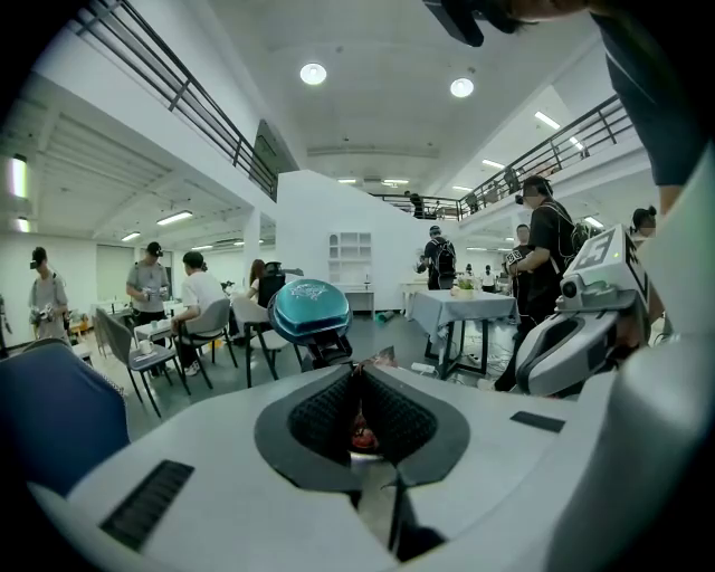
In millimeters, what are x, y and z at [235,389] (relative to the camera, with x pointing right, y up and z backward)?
(-1175, -1006, -1240)

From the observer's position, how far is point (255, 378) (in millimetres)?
1475

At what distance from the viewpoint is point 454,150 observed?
205.44 inches

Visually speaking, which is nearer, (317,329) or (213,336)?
(317,329)

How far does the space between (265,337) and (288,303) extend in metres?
1.55

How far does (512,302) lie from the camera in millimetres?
1223

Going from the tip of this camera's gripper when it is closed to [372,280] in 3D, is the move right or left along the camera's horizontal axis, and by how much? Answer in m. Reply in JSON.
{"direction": "right", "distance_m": 0.338}

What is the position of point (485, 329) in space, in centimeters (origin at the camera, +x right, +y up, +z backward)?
(115.9, -41.1, -130.2)

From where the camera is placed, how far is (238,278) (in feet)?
21.56

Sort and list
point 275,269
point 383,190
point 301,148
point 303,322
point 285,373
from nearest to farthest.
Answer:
point 303,322, point 285,373, point 275,269, point 301,148, point 383,190

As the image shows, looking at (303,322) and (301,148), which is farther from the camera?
(301,148)

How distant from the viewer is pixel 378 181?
7.91 metres

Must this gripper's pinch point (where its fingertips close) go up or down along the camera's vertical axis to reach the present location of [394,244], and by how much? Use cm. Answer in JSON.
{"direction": "up", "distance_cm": 107.7}

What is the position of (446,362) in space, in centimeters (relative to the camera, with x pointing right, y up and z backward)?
(80.3, -71.9, -135.9)

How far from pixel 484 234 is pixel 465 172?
3368 mm

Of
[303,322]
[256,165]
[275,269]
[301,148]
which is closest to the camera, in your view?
[303,322]

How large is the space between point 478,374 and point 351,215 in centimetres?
402.9

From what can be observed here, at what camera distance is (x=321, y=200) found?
4.00 m

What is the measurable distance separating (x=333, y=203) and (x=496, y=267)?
7373 mm

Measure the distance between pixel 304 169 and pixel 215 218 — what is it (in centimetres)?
435.6

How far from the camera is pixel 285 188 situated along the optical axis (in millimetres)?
3948

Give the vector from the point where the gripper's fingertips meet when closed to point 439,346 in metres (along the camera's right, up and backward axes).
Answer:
(0.664, -0.468, -1.161)

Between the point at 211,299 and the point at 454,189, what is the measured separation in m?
11.12

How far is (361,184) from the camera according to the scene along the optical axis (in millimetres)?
8181

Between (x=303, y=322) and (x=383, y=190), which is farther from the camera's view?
(x=383, y=190)

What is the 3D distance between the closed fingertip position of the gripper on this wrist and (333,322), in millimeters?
74

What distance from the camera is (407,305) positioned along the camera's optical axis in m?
4.02
